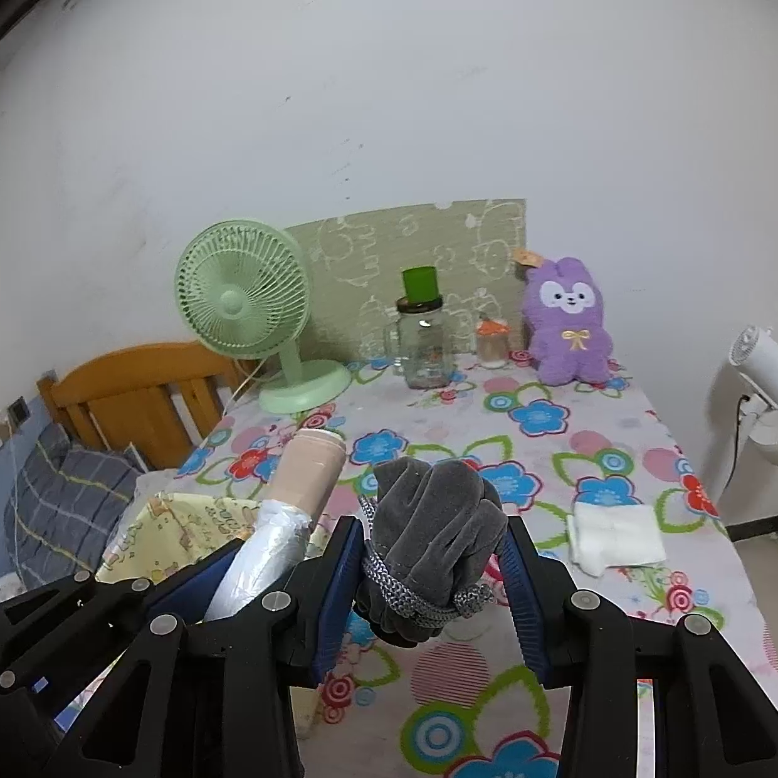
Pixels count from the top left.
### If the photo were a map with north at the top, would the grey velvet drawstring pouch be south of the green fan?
yes

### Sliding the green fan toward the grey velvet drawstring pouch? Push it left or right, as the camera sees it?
right

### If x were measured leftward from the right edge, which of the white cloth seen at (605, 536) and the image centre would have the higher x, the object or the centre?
the centre

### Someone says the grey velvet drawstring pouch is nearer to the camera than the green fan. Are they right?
yes

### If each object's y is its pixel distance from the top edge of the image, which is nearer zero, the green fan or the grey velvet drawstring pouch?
the green fan

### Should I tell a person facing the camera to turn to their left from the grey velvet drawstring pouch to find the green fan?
no

